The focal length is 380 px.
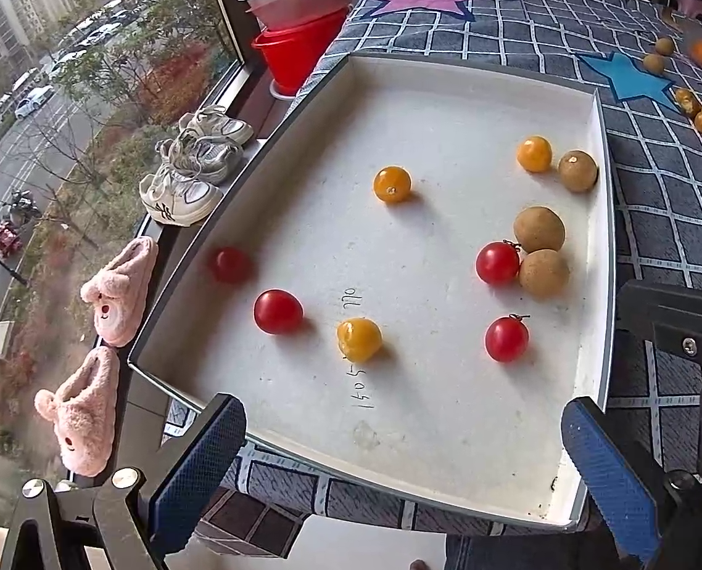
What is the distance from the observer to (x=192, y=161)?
2.611ft

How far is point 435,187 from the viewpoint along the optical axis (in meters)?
0.228

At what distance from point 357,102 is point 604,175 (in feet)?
0.671

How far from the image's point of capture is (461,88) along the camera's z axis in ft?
0.896

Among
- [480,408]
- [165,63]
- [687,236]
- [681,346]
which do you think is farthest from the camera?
[165,63]

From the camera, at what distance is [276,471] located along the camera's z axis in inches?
6.34

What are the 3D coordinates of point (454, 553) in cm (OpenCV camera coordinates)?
(7.1, 20.2, 22.6)

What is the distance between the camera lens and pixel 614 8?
1.285 ft

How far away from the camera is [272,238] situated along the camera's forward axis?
0.230 metres

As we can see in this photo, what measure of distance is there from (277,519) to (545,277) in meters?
0.253

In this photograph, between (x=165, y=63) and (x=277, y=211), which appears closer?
(x=277, y=211)

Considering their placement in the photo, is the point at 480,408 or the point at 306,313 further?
the point at 306,313

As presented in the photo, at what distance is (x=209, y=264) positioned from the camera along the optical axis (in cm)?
20.9

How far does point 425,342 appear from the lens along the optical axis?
0.177 m

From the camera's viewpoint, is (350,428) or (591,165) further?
(591,165)

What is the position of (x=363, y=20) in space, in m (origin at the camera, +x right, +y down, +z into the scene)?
(0.004, -0.342, 0.406)

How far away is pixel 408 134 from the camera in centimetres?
26.1

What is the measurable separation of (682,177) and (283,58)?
45.86 inches

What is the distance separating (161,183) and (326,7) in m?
0.702

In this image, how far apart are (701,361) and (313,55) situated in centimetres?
124.1

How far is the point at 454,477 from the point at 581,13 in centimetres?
60.9

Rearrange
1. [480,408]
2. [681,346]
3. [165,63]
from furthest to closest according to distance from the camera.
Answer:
[165,63], [480,408], [681,346]

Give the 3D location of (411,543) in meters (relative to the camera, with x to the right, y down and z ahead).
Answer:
(0.096, 0.478, 0.580)
